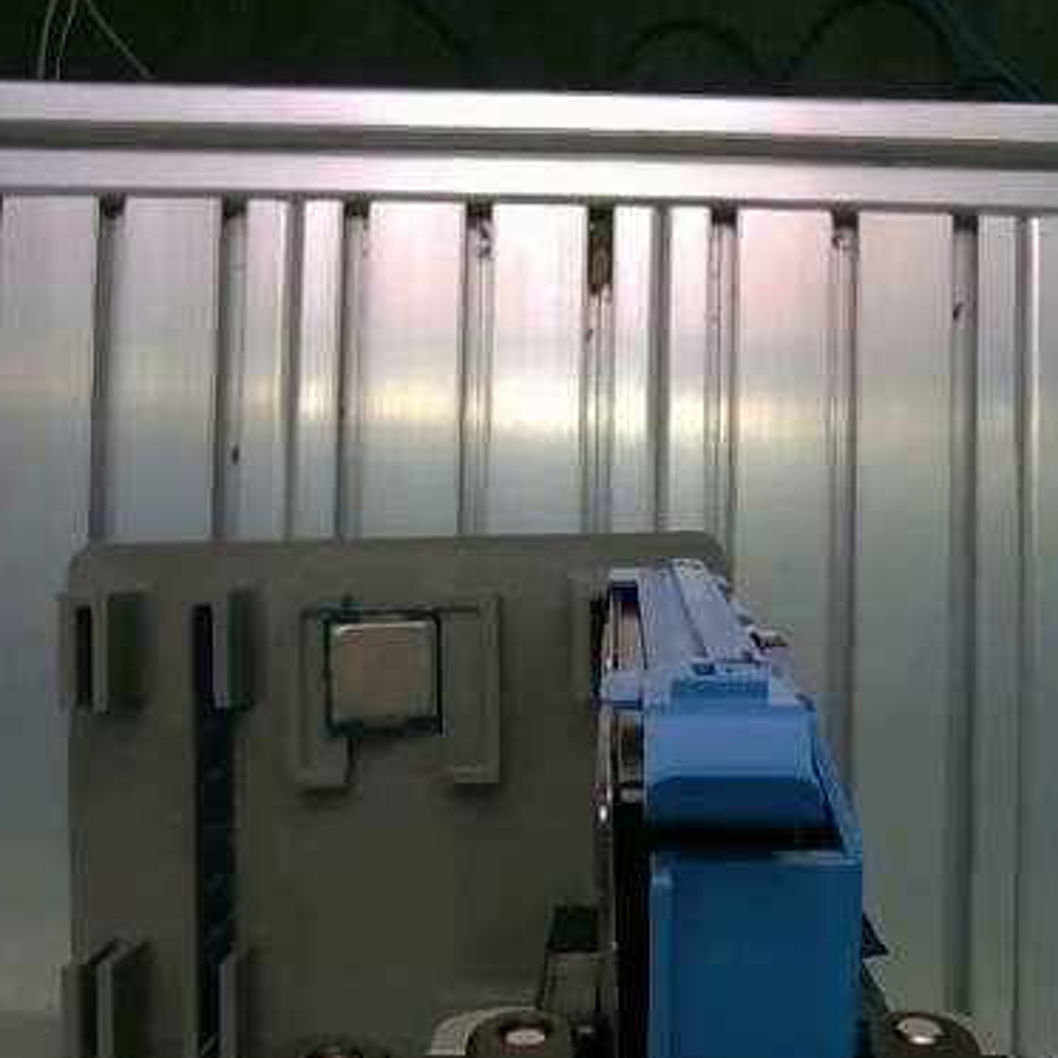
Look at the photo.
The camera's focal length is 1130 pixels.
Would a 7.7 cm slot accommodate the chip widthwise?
Yes
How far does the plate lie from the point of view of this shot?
35.3 cm
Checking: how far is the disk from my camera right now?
11.0 cm
